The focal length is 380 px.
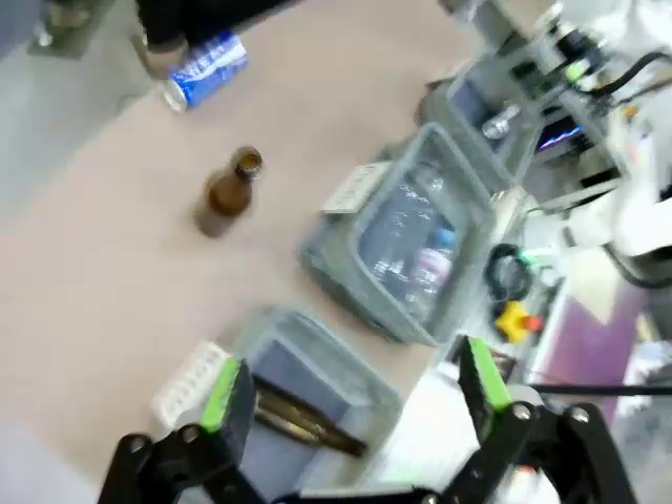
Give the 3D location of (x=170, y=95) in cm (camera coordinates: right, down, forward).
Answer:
(-23.2, -22.8, 46.5)

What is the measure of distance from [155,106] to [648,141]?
283.4 cm

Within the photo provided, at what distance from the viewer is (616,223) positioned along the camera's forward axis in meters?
0.67

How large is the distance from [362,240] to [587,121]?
1.59 m

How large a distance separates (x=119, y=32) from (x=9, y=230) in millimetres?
1418

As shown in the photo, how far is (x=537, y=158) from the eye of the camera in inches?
75.85

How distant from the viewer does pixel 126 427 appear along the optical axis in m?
0.39

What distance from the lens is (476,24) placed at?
1.62m

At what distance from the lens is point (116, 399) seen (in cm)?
38.9

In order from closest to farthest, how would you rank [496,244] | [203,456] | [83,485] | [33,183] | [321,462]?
1. [203,456]
2. [83,485]
3. [321,462]
4. [496,244]
5. [33,183]

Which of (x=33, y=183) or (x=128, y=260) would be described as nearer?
(x=128, y=260)

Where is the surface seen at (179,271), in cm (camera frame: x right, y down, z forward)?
(-19.8, 1.7, 45.3)

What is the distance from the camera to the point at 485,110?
0.79 metres

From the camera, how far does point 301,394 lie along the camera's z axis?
49.7cm

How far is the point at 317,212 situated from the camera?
55.4cm

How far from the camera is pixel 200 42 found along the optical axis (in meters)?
0.65

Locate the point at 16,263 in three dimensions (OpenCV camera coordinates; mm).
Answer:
(-398, 6, 353)

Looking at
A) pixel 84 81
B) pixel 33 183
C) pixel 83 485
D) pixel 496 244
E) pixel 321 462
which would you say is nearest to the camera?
pixel 83 485

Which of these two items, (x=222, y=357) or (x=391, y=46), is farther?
(x=391, y=46)

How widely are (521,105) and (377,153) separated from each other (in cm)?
44.4

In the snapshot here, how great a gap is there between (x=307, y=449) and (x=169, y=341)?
0.786 ft

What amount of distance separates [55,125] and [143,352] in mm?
1251

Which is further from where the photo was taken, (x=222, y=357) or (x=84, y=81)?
(x=84, y=81)
